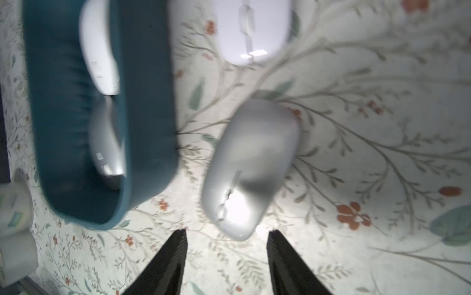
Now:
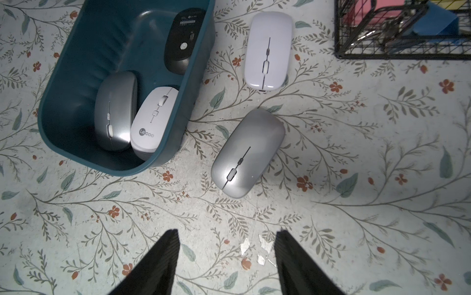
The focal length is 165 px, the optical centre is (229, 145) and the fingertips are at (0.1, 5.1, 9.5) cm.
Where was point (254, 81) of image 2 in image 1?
[234, 52]
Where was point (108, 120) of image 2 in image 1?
[100, 160]
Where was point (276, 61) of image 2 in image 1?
[266, 2]
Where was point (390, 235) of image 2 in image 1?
out of view
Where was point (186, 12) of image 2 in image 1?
out of view
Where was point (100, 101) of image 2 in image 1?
[91, 143]
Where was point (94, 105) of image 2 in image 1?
[89, 149]
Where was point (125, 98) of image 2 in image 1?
[105, 131]
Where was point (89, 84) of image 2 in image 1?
[75, 130]
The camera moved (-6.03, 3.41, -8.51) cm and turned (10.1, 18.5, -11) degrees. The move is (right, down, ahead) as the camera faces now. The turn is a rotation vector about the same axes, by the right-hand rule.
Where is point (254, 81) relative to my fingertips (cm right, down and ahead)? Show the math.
Match in image 1: (234, 52)
Lens distortion: small
With the camera's turn undone = (234, 52) rotated by (-10.1, -18.5, 11) degrees = (196, 83)
Parallax in x = 196 - 254 = -58 px
Pixels from centre = 196 - 229 = -33 px
Depth = (focal length * move right - pixels from centre * move ahead) / parallax = (165 * (-6.03) - (-33) * (-8.51)) / (-58) = (-994.95 - 280.83) / (-58) = -1275.78 / (-58) = 22.0 cm
Right of the camera ≈ 3.4 cm
Down from the camera ≈ -8.0 cm
From the fingertips = (right, down, depth) - fingertips = (3.4, -8.0, 22.0) - (0.1, 5.1, 9.5) = (3.3, -13.1, 12.5) cm
Between the fingers? no
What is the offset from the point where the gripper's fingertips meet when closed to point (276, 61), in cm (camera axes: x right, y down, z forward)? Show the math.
Match in image 1: (266, 2)
Lens distortion: small
With the camera's turn undone = (266, 2) rotated by (-10.1, -18.5, 11) degrees = (231, 54)
Parallax in x = 231 - 276 = -45 px
Pixels from centre = 231 - 229 = 2 px
Depth = (focal length * move right - pixels from centre * move ahead) / parallax = (165 * (-6.03) - 2 * (-8.51)) / (-45) = (-994.95 - (-17.02)) / (-45) = -977.93 / (-45) = 21.7 cm
Right of the camera ≈ 6.2 cm
Down from the camera ≈ -10.3 cm
From the fingertips = (right, down, depth) - fingertips = (6.2, -10.3, 21.7) - (0.1, 5.1, 9.5) = (6.1, -15.4, 12.2) cm
Between the fingers? no
